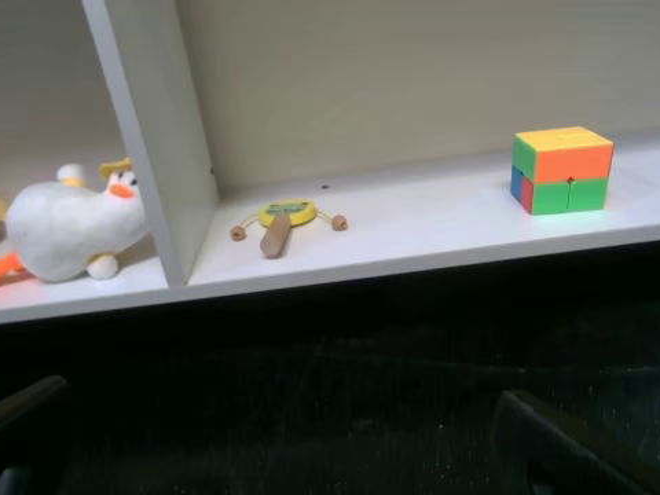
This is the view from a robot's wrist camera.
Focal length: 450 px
Q: Please report the distance between the lens and point column 138, row 167. Report lengths in cm. Reply in plain English.
A: 27.5 centimeters.
Q: Verify: the small rattle drum at pixel column 285, row 224 has smaller depth from the camera than the white plush goose at pixel column 65, row 235. (yes/no)
A: no
Q: How far into the scene is the colour cube at pixel column 561, row 168, counting from the camera? Report lengths in cm. Reply in plain English.
A: Maybe 34.1 centimeters.
Q: Which of point column 638, row 417 and point column 315, row 186 is at the greater distance from the camera? Reply in plain English.
A: I'd go with point column 315, row 186.
Q: Tell me by how much point column 437, row 294 is farther from the camera than point column 116, row 91. Report lengths in cm. Reply in plain English.
A: It's 17.5 centimeters deeper.
Q: Compare the depth of point column 578, row 409 and point column 106, row 157; which is closer to the camera? Reply in plain English.
A: Point column 578, row 409 is in front.
